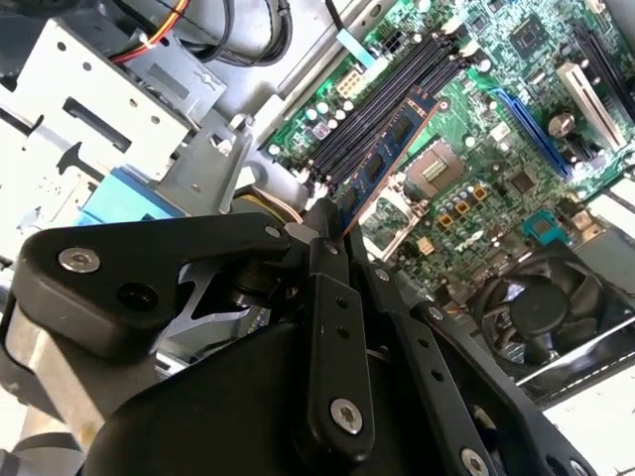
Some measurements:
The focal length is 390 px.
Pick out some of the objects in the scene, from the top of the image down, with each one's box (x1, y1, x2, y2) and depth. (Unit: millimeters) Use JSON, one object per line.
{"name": "green motherboard", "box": [265, 0, 635, 303], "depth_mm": 334}
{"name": "black cable", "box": [194, 0, 235, 62], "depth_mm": 271}
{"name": "black cable", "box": [182, 0, 293, 67], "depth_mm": 290}
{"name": "metal drive bracket", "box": [0, 20, 190, 180], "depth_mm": 157}
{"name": "metal drive bracket", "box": [127, 32, 227, 124], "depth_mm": 249}
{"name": "metal drive bracket", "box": [155, 110, 252, 216], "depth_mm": 221}
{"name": "black cooling fan", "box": [472, 243, 635, 394], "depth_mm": 292}

